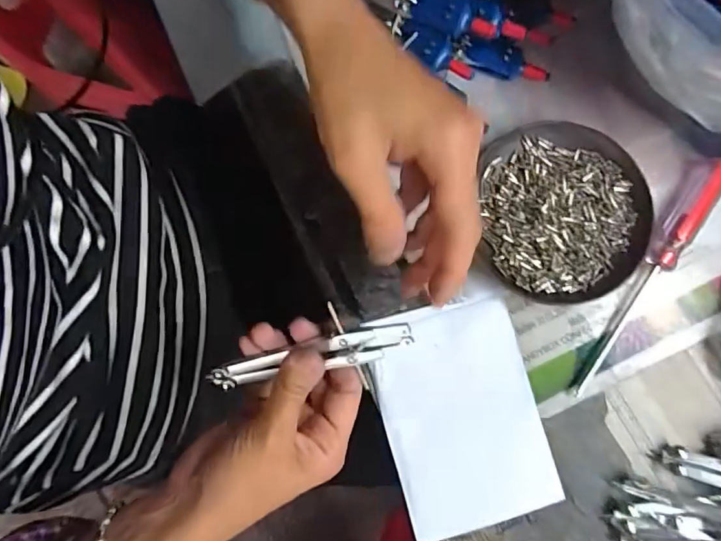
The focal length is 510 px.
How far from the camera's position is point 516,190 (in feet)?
1.060

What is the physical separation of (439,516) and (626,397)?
139 mm

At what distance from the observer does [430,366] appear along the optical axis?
1.068 feet

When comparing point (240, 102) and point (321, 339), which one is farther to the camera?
point (240, 102)

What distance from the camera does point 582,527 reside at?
0.304 m

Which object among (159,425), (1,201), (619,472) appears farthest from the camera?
(159,425)

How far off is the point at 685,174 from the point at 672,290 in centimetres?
7.9

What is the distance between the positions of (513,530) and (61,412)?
29.6 cm

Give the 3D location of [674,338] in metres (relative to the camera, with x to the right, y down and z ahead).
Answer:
(0.204, 0.044, 0.311)

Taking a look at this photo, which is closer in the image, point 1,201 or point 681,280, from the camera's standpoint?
point 1,201

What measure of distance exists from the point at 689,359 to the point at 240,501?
0.281 m

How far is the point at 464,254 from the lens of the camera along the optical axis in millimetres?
235

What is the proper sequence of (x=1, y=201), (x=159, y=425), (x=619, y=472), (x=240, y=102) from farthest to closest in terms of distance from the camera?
(x=159, y=425), (x=240, y=102), (x=619, y=472), (x=1, y=201)

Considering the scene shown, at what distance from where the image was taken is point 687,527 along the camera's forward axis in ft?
0.930

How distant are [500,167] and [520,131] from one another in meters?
0.028

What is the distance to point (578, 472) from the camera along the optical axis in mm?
307

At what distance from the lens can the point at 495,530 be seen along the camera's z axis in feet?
1.007

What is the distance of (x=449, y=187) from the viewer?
0.736ft

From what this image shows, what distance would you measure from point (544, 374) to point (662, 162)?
16.6 cm

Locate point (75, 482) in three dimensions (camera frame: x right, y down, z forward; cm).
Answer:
(-20.0, 15.2, 39.7)

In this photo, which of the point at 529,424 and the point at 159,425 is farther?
the point at 159,425

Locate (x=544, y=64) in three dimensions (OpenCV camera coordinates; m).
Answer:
(0.126, -0.140, 0.335)

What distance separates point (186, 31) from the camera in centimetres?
39.1
